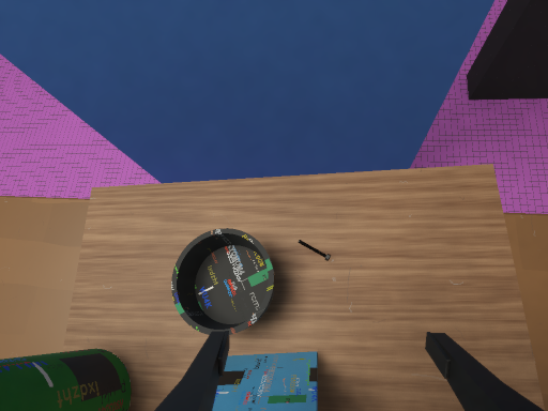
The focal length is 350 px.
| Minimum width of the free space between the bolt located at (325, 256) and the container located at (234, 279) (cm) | 3 |
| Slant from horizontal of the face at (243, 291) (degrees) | 0 |
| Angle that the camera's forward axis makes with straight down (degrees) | 20 |
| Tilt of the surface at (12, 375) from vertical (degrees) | 0 |
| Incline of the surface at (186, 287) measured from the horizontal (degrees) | 82 |
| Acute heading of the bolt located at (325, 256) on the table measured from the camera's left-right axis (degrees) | 32 |
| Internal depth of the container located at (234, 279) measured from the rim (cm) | 3 |
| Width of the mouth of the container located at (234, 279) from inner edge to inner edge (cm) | 6 |
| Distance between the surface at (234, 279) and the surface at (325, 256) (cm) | 7 |
